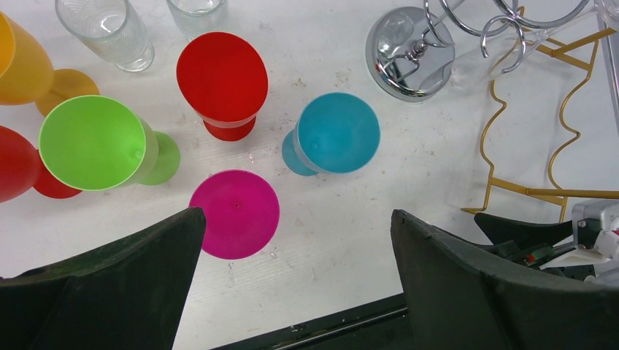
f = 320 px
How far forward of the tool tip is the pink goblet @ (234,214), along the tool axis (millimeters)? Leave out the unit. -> 77
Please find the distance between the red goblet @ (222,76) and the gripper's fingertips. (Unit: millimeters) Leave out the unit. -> 202
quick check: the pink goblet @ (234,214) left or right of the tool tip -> left
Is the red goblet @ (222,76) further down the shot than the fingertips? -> no
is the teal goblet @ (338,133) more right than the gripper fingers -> yes
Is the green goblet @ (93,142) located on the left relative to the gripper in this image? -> yes
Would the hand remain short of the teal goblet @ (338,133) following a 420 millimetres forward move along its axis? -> no
